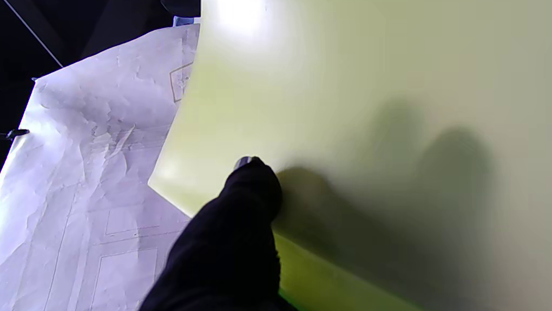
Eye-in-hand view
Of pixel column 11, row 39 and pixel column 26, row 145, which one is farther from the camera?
pixel column 11, row 39

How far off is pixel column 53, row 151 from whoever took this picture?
83.4 centimetres

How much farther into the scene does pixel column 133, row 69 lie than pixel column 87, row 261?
26.2 centimetres

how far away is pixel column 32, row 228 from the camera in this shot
70.3 centimetres

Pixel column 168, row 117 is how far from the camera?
82.1 centimetres

